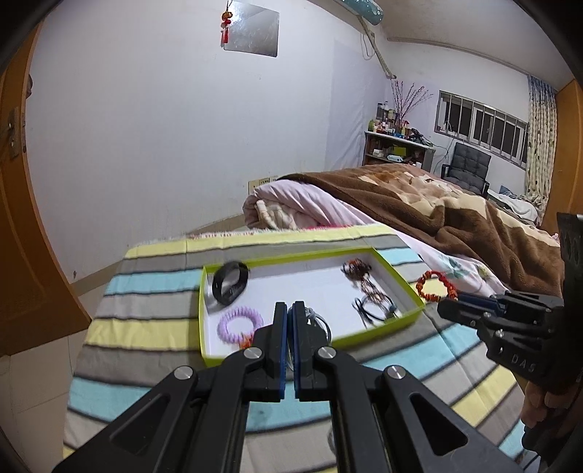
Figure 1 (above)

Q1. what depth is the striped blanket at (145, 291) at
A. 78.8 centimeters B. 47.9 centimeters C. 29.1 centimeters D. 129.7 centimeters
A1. C

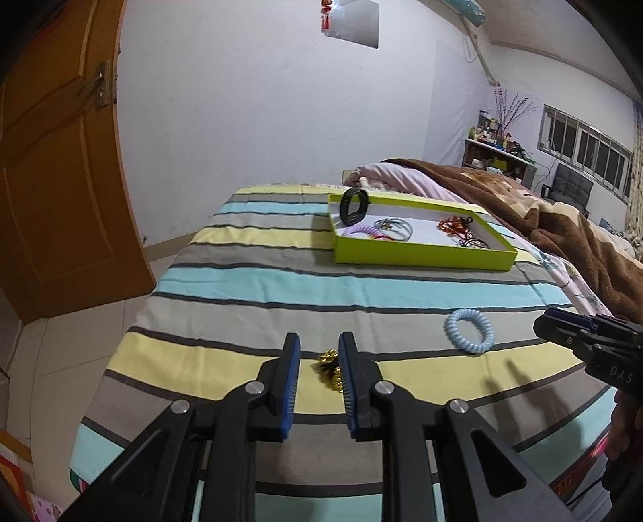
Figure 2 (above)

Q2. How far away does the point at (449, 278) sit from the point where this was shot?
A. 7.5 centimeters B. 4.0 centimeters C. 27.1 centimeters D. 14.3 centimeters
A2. C

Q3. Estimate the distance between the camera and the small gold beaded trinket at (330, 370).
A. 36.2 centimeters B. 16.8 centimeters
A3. B

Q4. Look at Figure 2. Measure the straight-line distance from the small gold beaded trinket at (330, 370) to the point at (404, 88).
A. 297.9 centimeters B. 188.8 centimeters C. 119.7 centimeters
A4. B

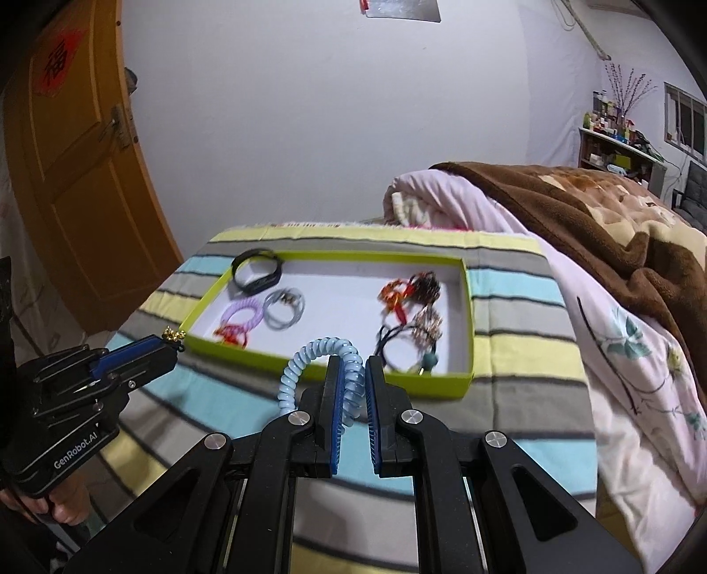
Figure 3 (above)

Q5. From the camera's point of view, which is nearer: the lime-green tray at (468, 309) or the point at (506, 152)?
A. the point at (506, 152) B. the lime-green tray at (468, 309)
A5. B

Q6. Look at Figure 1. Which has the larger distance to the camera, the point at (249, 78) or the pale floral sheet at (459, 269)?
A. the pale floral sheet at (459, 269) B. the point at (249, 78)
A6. B

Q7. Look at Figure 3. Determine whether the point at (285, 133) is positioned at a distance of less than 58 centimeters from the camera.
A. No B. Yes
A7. A

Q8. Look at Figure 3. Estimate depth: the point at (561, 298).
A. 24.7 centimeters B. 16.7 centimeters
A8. A

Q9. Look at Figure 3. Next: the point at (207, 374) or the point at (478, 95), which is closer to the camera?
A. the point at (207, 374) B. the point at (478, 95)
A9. A

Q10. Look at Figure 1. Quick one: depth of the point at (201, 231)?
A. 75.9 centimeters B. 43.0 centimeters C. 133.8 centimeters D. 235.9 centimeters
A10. C

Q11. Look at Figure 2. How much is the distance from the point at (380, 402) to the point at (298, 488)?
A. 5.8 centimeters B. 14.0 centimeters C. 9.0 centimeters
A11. C

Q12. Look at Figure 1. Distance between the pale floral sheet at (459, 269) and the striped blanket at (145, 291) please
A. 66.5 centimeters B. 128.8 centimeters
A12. A

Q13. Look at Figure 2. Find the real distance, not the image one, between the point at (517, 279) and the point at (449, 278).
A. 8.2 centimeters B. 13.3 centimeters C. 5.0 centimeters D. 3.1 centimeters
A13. B

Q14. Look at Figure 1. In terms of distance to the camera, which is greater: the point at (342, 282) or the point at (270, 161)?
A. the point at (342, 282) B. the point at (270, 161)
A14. B

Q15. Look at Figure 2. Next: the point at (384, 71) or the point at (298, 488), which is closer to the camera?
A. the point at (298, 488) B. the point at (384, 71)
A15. A

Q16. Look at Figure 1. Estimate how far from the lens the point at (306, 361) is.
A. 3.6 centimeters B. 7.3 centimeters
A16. B

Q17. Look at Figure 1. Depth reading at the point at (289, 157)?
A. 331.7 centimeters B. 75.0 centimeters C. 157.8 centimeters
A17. C

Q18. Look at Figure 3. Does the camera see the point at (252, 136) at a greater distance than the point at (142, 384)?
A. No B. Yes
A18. B

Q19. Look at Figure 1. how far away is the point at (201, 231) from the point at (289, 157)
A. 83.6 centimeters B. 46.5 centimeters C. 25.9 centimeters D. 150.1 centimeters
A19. A

